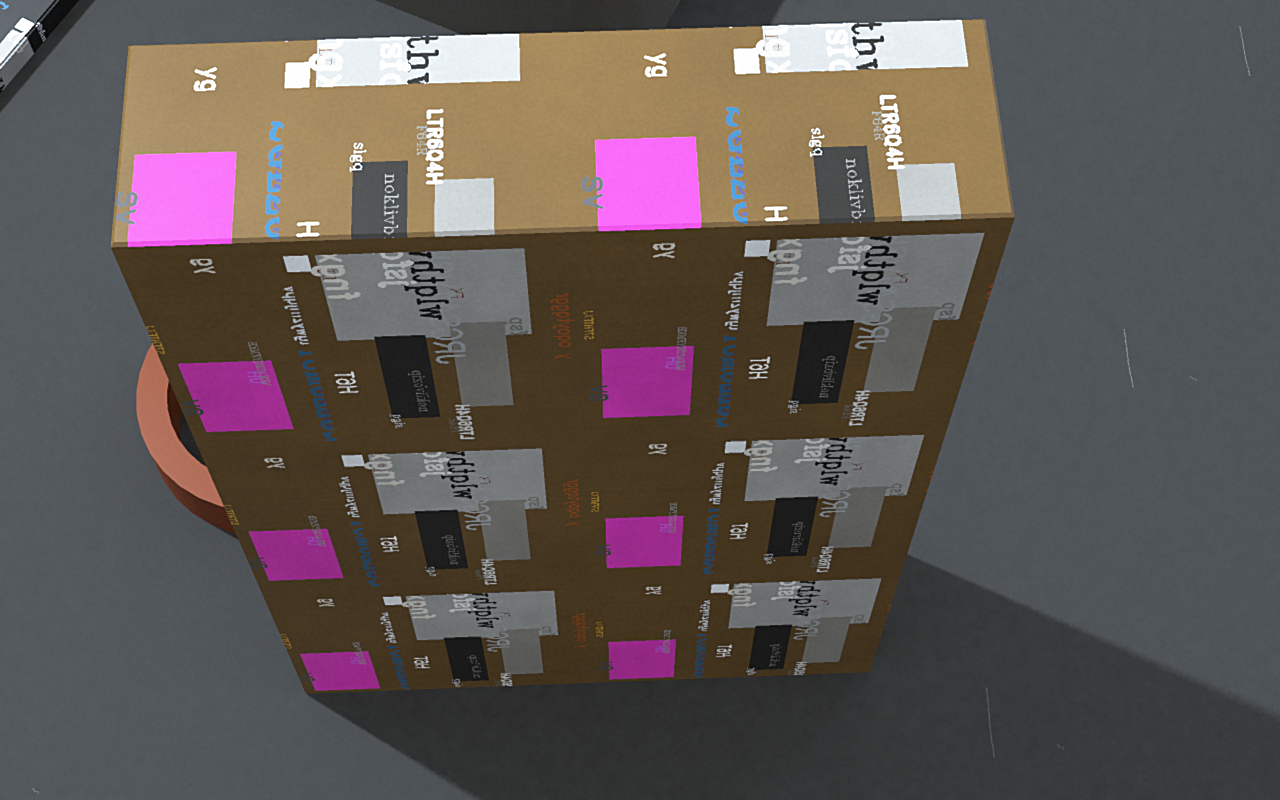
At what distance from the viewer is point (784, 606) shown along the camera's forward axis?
648 millimetres

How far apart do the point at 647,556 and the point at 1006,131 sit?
11.69 inches

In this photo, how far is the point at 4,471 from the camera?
0.742m

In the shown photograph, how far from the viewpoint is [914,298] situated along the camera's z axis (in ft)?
1.551

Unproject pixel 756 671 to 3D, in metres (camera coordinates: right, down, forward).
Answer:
(0.041, 0.094, 0.702)

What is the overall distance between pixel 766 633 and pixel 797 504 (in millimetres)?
105

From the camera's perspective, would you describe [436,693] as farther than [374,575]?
Yes

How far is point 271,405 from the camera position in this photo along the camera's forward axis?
507 millimetres

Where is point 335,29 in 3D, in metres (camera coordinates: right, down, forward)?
(-0.126, -0.153, 0.834)

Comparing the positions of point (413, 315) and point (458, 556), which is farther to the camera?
point (458, 556)

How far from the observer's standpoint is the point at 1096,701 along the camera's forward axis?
2.311ft

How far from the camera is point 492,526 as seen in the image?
581mm

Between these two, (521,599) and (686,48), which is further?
(521,599)

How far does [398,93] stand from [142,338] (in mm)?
343

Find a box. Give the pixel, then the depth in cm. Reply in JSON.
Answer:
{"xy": [568, 333], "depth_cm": 48.1}

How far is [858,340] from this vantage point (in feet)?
1.608

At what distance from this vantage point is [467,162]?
0.447 m

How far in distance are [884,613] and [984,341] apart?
154 mm
